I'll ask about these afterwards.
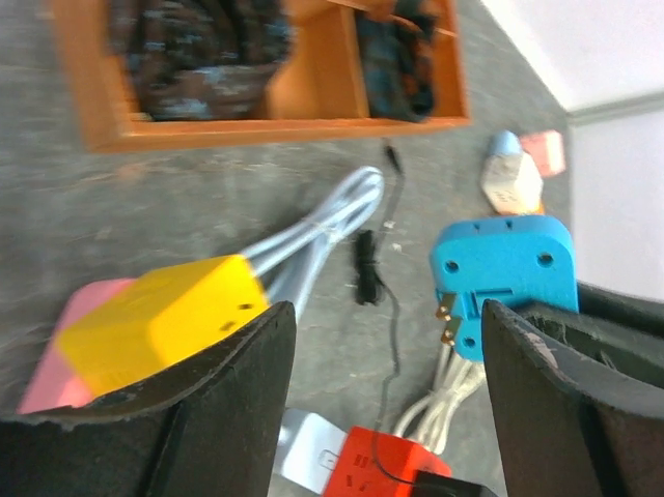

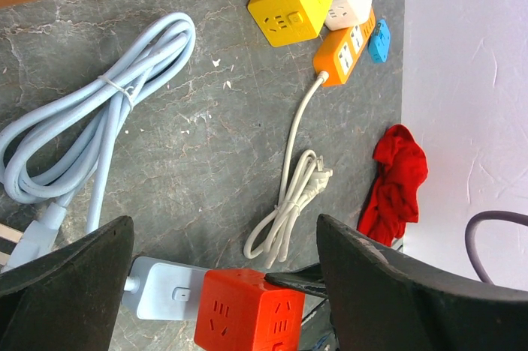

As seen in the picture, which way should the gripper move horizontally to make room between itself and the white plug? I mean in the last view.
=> Right.
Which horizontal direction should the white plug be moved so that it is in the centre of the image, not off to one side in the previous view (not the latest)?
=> Left.
